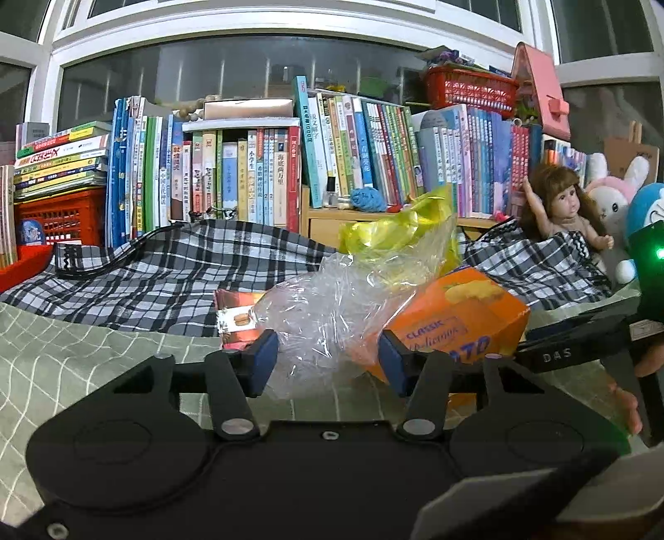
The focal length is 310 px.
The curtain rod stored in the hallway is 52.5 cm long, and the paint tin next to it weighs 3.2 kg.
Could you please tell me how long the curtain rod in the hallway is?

52.5 cm

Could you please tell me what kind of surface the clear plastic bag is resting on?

A pale green cloth with white lines

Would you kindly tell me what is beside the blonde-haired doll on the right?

The doll's hair is brown; plush toys are beside it

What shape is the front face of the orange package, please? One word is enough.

Rectangular

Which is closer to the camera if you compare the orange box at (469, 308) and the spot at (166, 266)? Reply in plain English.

I'd say the orange box.

